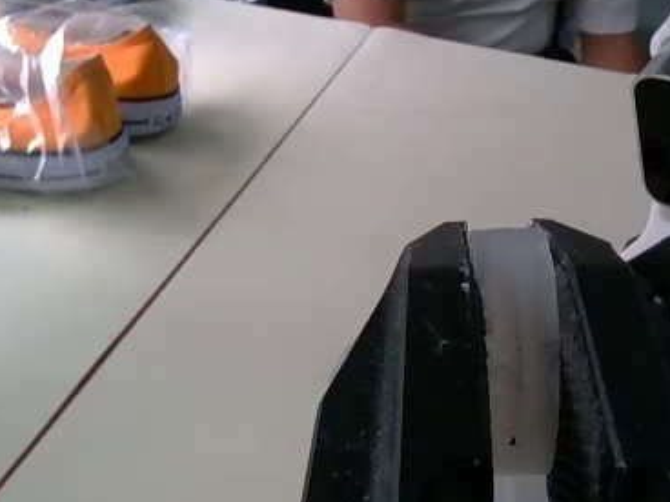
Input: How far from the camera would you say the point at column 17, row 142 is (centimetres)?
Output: 43.7cm
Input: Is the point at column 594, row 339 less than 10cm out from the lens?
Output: yes
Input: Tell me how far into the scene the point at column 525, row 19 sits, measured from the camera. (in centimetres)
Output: 101.6cm
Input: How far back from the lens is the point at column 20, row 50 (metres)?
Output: 0.445m
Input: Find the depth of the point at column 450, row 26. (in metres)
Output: 1.010m
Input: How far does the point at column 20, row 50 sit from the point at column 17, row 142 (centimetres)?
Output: 5.8cm
